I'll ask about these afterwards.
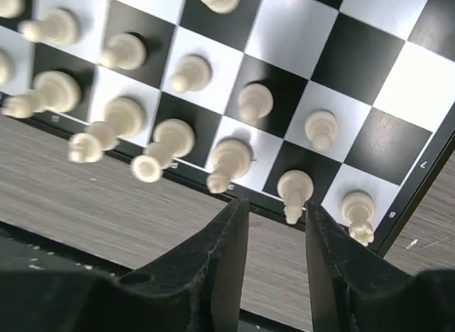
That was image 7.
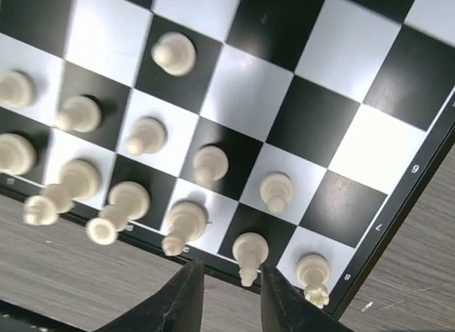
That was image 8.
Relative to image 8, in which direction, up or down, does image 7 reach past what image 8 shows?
down
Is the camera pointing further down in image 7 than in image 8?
yes
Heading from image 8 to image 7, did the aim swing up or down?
down
